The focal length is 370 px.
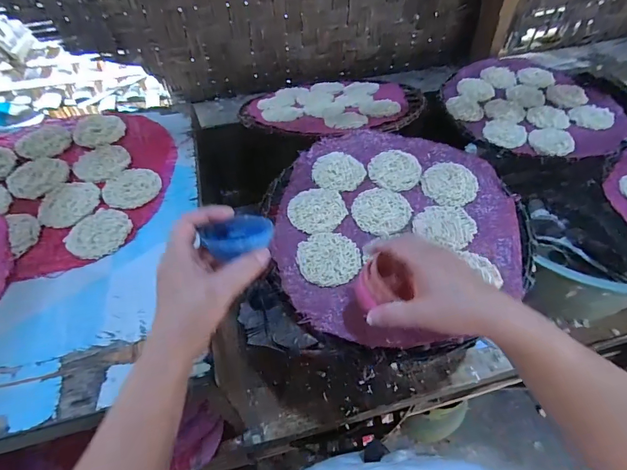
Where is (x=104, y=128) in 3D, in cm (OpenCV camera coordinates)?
(-35.2, -18.0, 64.4)

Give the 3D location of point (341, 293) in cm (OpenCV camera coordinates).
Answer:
(3.4, 7.0, 44.2)

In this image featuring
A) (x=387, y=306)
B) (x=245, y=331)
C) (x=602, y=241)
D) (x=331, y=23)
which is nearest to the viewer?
(x=387, y=306)

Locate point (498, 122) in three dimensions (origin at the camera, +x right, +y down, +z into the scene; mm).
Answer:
(376, -228, 735)

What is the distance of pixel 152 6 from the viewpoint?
0.761 meters

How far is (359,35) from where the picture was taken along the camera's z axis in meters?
0.896

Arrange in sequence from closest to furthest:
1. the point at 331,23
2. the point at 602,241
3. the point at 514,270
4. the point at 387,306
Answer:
the point at 387,306 → the point at 514,270 → the point at 602,241 → the point at 331,23

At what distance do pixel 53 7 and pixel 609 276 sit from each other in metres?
1.132

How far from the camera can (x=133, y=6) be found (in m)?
0.758

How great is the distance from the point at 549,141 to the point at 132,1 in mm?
856

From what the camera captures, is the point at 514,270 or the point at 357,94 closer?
the point at 514,270

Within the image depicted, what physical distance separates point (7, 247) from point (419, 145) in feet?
1.976

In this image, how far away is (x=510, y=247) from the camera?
1.512ft

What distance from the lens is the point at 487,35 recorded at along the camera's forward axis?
0.909 meters

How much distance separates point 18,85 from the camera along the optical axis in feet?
3.044

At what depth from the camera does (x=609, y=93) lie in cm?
78.2

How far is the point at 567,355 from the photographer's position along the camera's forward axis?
0.297m

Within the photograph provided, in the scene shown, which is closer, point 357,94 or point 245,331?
point 245,331

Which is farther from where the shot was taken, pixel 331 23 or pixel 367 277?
pixel 331 23

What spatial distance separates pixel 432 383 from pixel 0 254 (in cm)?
64.7

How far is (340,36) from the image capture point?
2.905ft

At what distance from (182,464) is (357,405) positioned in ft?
0.875

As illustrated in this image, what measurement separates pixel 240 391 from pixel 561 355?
1.552 feet
